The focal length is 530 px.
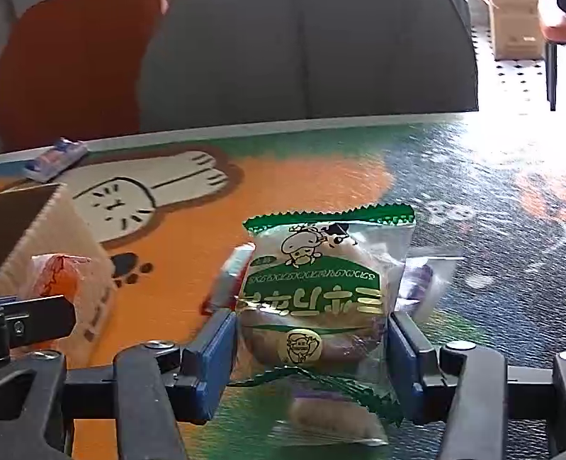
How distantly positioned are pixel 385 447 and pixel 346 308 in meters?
0.147

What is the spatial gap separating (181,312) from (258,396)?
3.82 inches

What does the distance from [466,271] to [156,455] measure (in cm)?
30.4

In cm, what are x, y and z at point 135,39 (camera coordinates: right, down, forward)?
(-27.5, -34.6, 90.6)

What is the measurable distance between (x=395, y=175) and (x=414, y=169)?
19 millimetres

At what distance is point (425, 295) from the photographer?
293mm

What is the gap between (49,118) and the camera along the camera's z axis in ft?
3.261

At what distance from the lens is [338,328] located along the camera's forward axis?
0.446 ft

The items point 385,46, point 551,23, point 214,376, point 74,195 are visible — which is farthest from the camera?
point 551,23

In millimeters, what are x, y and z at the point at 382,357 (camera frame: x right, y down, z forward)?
(25, 33, 132)

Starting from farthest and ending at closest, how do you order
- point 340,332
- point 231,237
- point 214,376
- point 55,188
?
1. point 231,237
2. point 55,188
3. point 340,332
4. point 214,376

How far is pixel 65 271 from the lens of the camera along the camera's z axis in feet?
0.756

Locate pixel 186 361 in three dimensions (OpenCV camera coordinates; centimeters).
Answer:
(-2.0, 2.7, 10.5)

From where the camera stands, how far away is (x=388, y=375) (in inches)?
5.01

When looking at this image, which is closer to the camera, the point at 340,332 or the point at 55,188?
the point at 340,332

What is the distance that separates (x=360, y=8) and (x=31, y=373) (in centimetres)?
67.2

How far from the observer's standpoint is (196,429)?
0.281 metres

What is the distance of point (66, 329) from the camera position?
0.706 ft

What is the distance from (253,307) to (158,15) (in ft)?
2.821

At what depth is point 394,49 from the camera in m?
0.647

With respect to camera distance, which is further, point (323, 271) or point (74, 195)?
point (74, 195)

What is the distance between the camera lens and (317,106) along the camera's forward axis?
73.9 centimetres
